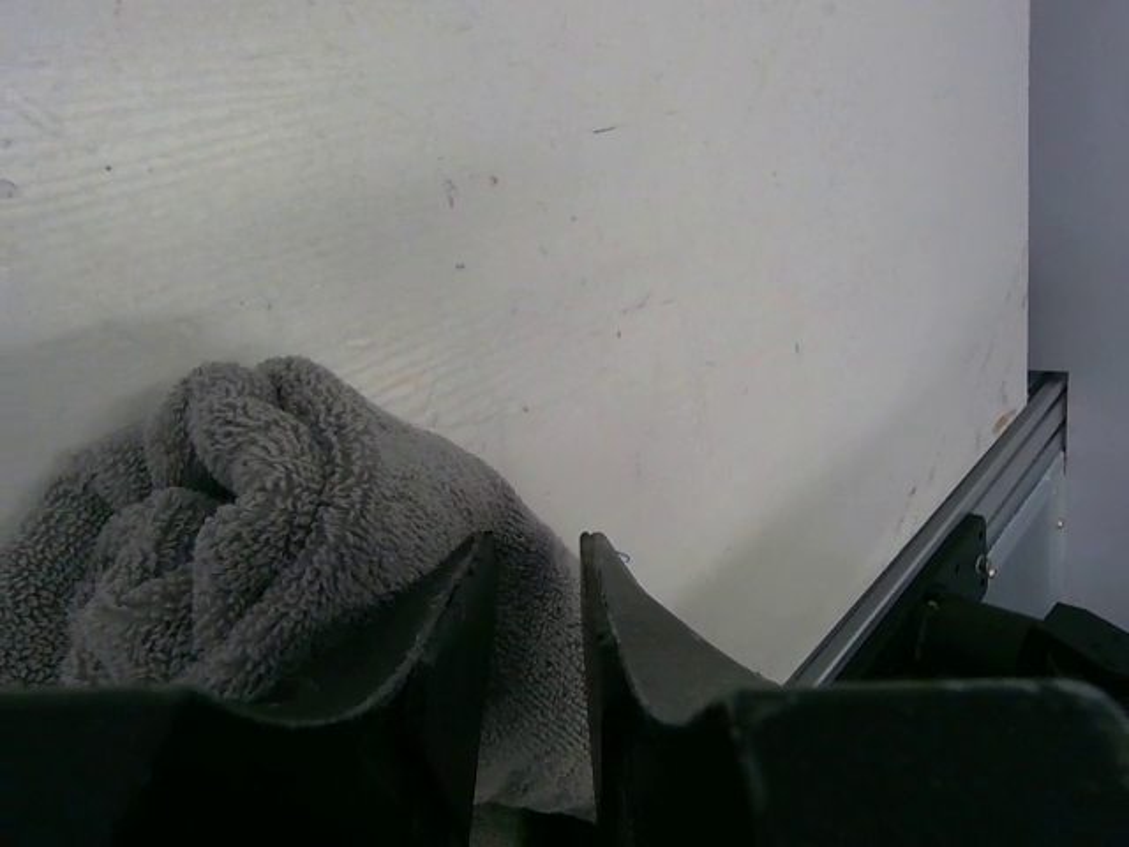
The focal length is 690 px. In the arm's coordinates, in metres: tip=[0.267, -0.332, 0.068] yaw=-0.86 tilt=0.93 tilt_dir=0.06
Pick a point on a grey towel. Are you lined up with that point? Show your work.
Grey towel: pixel (205, 542)
Where the gripper would land, going straight down: (538, 542)
Offset right in the image ~ -0.063 m
Offset up in the image ~ 0.012 m
Image right, in the arm's axes = (cos(yaw), sin(yaw)) = (cos(-0.86), sin(-0.86)) = (0.652, -0.758)
Image up, in the arm's axes = (-sin(yaw), cos(yaw)) = (0.758, 0.652)
Move = offset right * image right + offset up * image up = -0.063 * (0.652, -0.758) + 0.012 * (0.758, 0.652) = (-0.032, 0.056) m
Goal = tip + move = (0.267, -0.332) + (-0.032, 0.056) = (0.235, -0.276) m
Distance to move = sqrt((-0.032)**2 + 0.056**2) = 0.064 m
Lined up (within 0.02 m)? 0.064 >= 0.02, so no
